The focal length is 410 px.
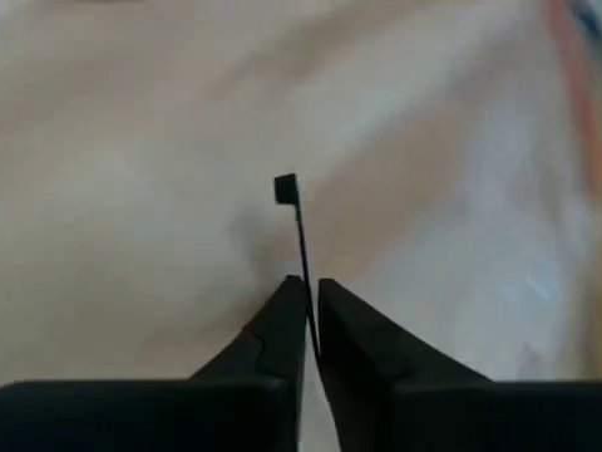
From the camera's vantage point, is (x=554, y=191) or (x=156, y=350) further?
(x=554, y=191)

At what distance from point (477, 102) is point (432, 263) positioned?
74mm

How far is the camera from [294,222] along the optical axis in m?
0.118

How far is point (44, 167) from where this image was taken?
9.3 cm

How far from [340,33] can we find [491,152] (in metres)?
0.073

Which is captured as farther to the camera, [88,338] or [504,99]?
[504,99]

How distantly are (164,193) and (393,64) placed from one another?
0.099 meters

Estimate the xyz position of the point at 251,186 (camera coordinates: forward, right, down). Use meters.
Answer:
(0.115, -0.014, -0.011)

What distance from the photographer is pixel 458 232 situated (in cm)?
14.3

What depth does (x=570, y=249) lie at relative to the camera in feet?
0.543

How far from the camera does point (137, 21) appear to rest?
11.4cm

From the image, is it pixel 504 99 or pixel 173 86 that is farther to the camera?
pixel 504 99

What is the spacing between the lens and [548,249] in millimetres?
160

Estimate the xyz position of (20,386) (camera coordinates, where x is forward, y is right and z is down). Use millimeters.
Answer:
(33, -24, 13)

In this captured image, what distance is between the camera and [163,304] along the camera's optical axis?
0.097 metres

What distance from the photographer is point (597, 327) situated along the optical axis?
0.160 metres

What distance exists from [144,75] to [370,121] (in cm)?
7.3
